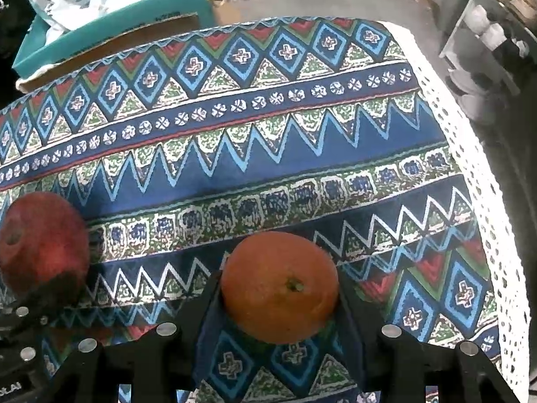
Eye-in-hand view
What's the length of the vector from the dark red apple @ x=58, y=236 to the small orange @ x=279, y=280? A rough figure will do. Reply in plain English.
The dark red apple @ x=58, y=236 and the small orange @ x=279, y=280 sit about 12 centimeters from each other.
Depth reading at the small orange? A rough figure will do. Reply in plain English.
Relative to the camera, the small orange sits at a depth of 9 centimeters.
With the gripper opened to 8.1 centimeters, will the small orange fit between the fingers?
Yes.
